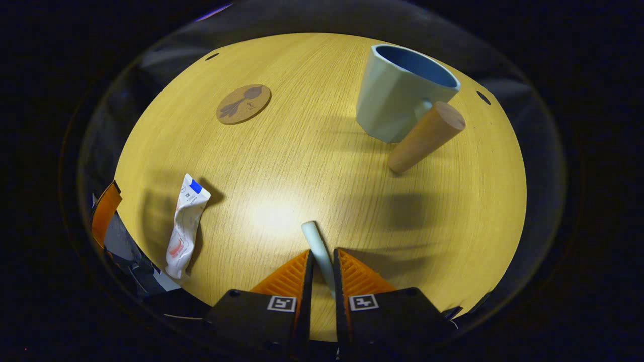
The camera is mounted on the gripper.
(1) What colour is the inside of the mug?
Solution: Dark blue
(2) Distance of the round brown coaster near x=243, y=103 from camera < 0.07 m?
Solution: no
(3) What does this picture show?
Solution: It shows a gripper over a wooden surface holding a mug, a round coaster, a squeezed white tube, a brown cylinder and a thin pale stick-like object.
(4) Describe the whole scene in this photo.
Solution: A gripper with orange-lined fingers reaches over a light wooden surface, with a thin pale stick-like object at its fingertips. On the surface are a pale mug with a brown cylinder beside it, a round brown coaster and a crumpled white tube. The edges of the wide-angle view are dark.
